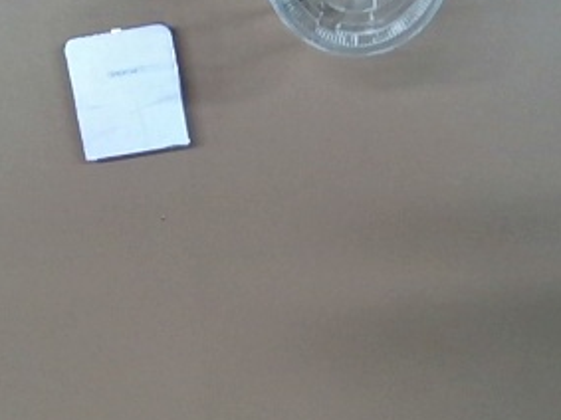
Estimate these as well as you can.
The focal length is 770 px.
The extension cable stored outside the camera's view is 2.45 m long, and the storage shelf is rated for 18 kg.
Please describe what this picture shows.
A flat, pale rectangular object with rounded upper corners lies on a plain brownish surface, and a clear, round, ridged object is partly visible at the top edge.
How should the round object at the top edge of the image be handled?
Gently by its rim, without squeezing.
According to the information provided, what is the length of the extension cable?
The extension cable is 2.45 m long.
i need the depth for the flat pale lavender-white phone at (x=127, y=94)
The z-distance from the camera to the flat pale lavender-white phone at (x=127, y=94) is 52.4 cm.
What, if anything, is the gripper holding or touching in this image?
Nothing that can be seen.
